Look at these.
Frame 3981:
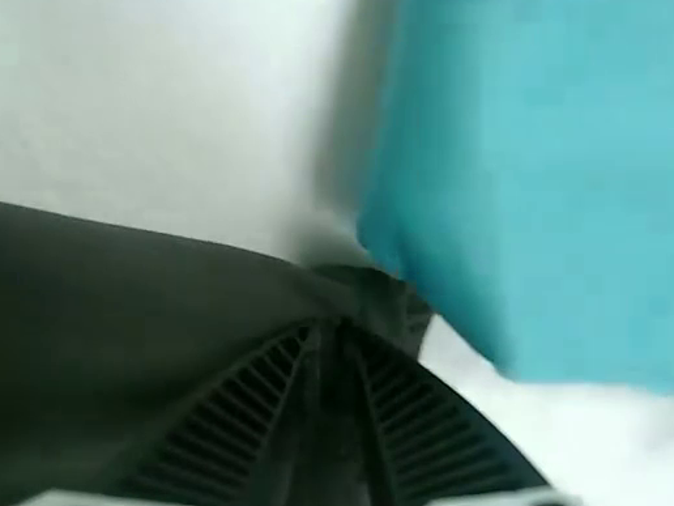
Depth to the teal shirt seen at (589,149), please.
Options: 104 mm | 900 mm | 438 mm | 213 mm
104 mm
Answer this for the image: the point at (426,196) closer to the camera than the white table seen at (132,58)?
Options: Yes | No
Yes
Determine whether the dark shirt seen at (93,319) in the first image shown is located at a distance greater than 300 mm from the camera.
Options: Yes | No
No
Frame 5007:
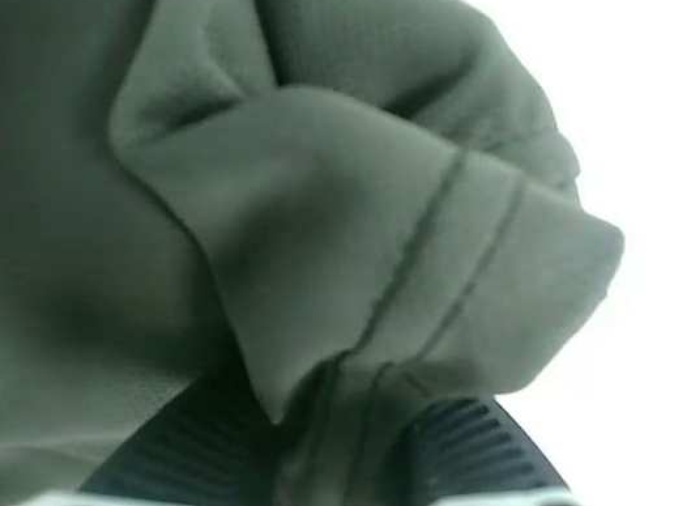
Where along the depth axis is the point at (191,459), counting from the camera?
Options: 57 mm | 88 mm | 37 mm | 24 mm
88 mm
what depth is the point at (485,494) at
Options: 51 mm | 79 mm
79 mm
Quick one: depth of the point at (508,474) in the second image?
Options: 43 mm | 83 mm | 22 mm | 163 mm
83 mm
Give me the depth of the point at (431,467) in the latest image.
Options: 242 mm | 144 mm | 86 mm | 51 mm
86 mm
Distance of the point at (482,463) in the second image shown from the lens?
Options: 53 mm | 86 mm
86 mm
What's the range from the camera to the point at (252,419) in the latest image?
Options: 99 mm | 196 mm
99 mm
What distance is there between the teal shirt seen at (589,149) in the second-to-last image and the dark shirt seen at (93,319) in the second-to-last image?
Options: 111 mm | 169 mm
111 mm
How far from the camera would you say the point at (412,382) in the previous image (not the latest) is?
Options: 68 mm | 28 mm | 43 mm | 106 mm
106 mm
